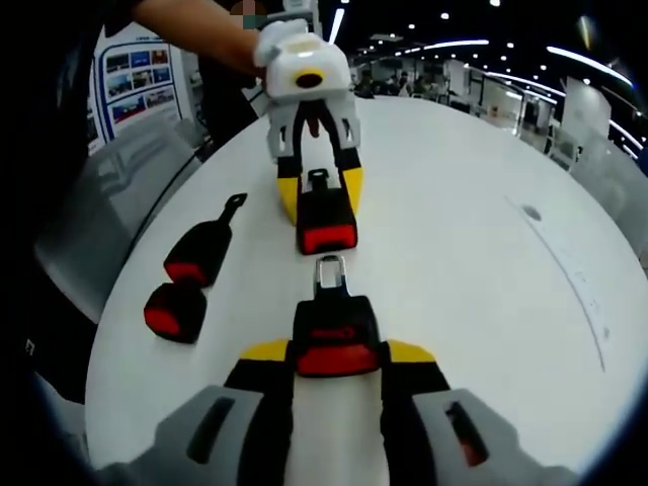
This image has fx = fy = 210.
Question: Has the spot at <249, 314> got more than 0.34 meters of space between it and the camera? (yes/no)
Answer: No

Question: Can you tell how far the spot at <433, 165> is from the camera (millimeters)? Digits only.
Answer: 315

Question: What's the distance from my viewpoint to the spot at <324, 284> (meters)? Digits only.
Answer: 0.158

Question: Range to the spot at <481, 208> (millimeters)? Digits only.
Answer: 226

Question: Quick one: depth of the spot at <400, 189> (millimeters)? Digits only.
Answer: 259

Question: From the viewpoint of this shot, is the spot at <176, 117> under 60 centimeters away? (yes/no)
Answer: No

